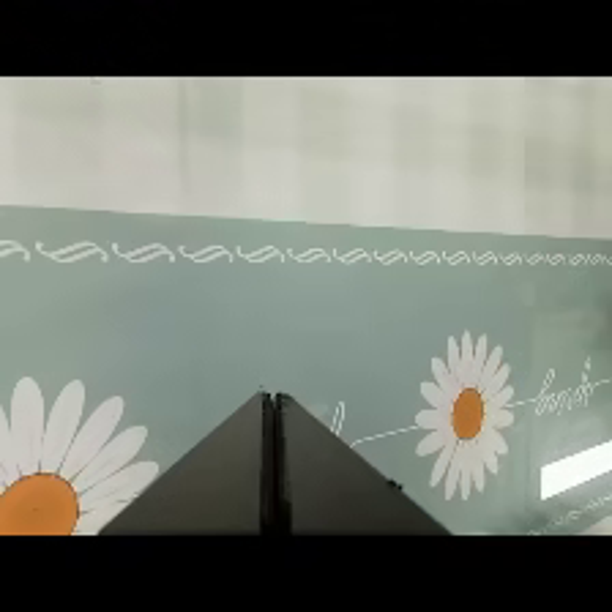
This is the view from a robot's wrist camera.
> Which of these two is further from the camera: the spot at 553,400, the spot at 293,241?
spot at 553,400
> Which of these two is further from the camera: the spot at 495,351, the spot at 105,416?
spot at 495,351
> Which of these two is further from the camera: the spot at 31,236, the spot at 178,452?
spot at 178,452
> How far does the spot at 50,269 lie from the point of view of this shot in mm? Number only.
281
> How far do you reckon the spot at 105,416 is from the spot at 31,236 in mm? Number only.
86
